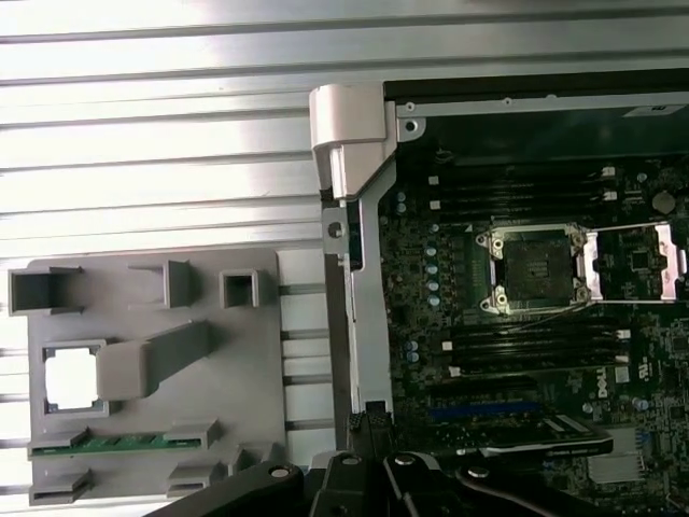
Quick check: how far is the spot at pixel (72, 438) from the cpu located at (72, 379)?
A: 47 mm B: 33 mm
=> A
I want to know how far the cpu located at (72, 379) is from the camera.
A: 1510 mm B: 729 mm C: 352 mm
=> C
What depth does the camera see the green memory stick located at (117, 443) at?
A: 349 mm B: 189 mm
=> A
Depth of the spot at pixel (320, 259) minus depth of the spot at pixel (649, 128)?
A: 61 mm B: 98 mm
=> B
Along the viewing direction, how far away is the socket located at (536, 267)?
A: 1032 mm B: 1746 mm C: 361 mm D: 610 mm
=> C
Tell me the distance from the viewpoint to the spot at pixel (87, 161).
A: 879 mm B: 380 mm C: 578 mm
=> B
What depth does the camera see the spot at pixel (399, 395) at?
A: 357 mm B: 193 mm C: 105 mm
=> A
